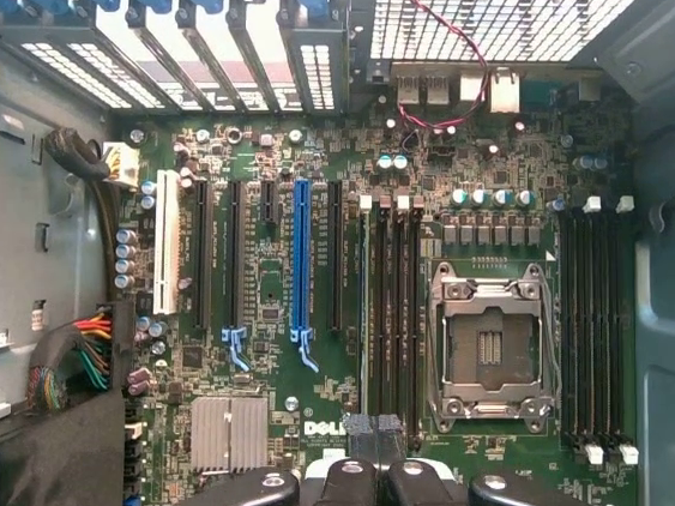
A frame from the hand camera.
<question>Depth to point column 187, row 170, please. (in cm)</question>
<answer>28.8</answer>
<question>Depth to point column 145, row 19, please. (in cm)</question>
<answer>19.1</answer>
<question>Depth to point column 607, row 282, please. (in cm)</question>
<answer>28.9</answer>
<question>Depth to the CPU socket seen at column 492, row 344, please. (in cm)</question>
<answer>28.9</answer>
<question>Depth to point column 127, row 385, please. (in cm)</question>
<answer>28.5</answer>
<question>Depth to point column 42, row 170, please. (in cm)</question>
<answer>23.9</answer>
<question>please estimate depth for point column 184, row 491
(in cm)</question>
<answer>29.2</answer>
